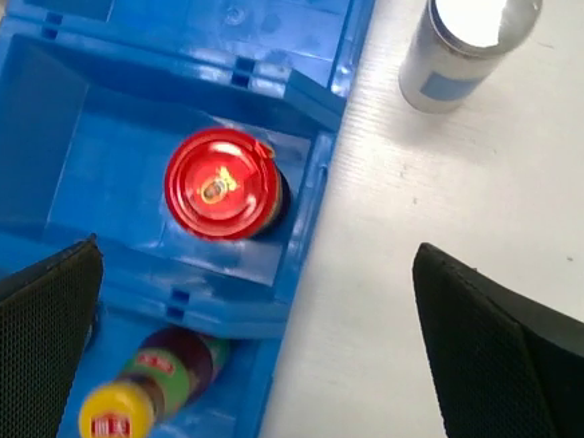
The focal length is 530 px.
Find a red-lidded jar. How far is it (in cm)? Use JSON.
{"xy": [225, 184], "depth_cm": 29.9}
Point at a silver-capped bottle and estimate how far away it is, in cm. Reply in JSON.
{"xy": [484, 6], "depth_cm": 28.3}
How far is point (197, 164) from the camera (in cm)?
30.3
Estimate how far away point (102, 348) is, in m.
0.44
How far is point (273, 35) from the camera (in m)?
0.45
